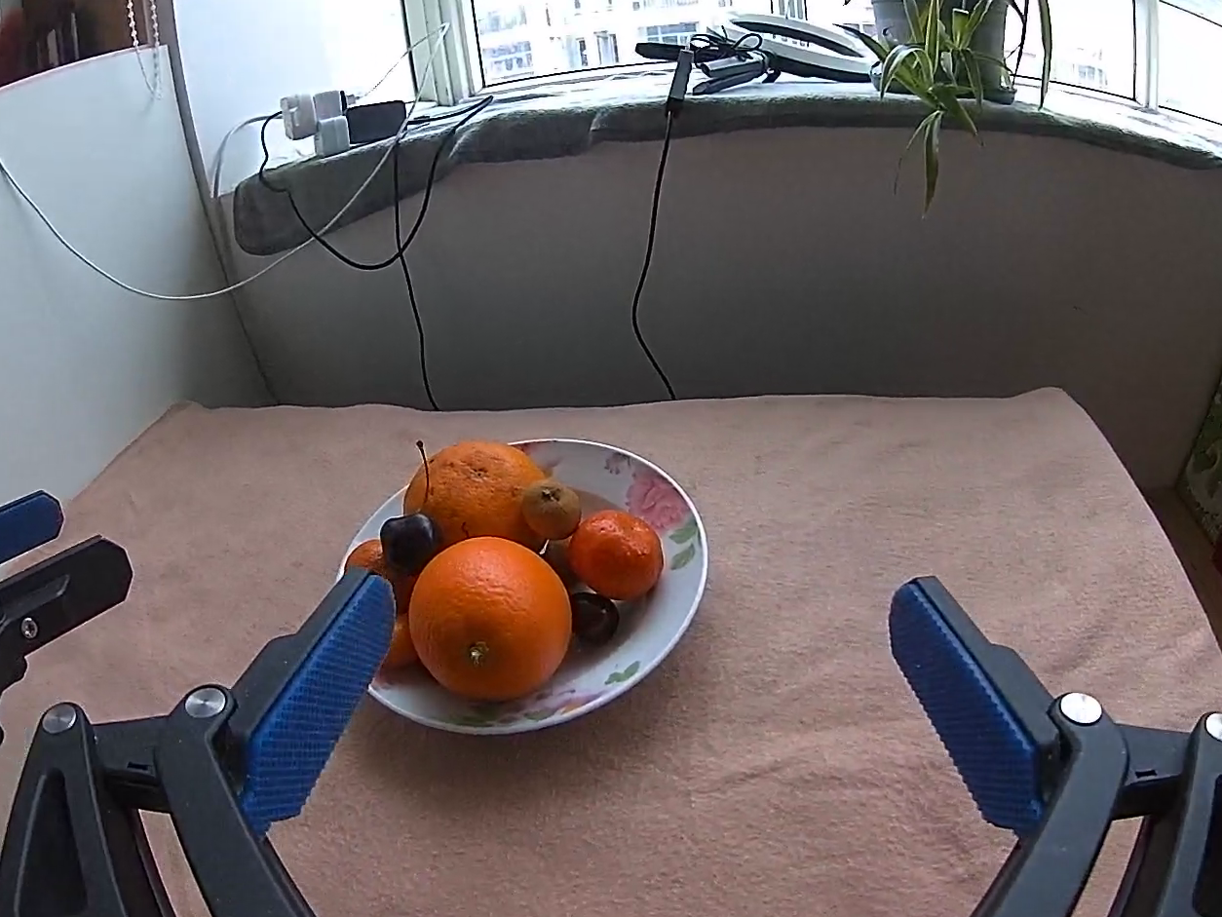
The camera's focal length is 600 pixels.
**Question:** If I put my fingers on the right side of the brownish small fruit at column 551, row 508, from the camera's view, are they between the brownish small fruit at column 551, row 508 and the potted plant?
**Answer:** yes

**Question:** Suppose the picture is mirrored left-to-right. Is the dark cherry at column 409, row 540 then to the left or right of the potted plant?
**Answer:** right

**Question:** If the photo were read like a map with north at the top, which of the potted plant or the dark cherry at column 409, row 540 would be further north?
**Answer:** the potted plant

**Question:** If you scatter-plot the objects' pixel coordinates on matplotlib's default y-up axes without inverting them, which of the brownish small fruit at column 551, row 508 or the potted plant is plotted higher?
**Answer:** the brownish small fruit

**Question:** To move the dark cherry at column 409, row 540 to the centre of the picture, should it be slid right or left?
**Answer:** right

